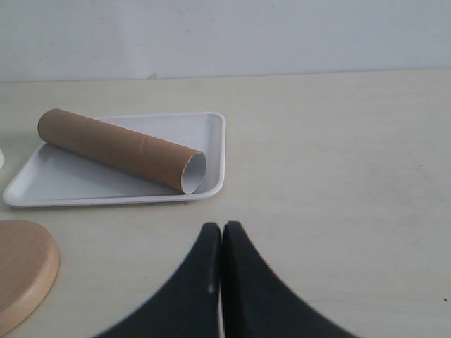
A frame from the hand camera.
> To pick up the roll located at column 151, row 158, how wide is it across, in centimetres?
~5 centimetres
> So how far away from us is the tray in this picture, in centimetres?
~45 centimetres
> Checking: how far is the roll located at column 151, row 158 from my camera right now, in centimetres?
~39 centimetres
